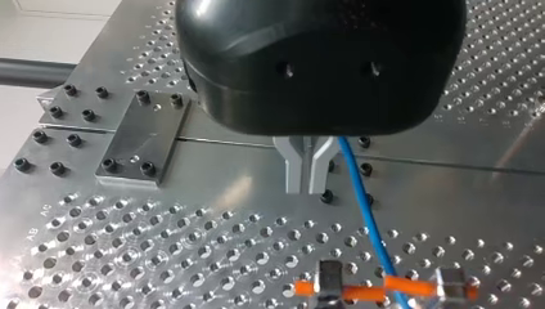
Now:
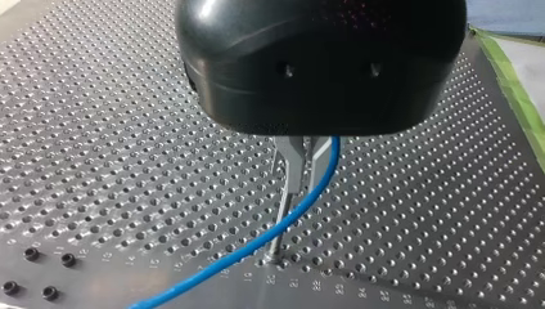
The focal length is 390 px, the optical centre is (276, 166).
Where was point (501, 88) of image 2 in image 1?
out of view
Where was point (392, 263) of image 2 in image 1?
out of view
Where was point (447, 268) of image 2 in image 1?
out of view
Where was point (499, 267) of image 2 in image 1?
out of view
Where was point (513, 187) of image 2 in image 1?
out of view
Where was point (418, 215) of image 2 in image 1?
out of view
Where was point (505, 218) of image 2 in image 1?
out of view
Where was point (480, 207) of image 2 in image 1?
out of view
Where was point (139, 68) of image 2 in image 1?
out of view
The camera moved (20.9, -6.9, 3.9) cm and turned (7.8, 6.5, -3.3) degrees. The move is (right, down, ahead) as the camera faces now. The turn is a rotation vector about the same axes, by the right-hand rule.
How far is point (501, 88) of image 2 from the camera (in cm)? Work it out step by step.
Same point in image 1: out of view, so can't triangulate
Estimated depth ≈ 64.2 cm
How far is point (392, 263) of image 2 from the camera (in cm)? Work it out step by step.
Same point in image 1: out of view, so can't triangulate
Estimated depth ≈ 36.8 cm
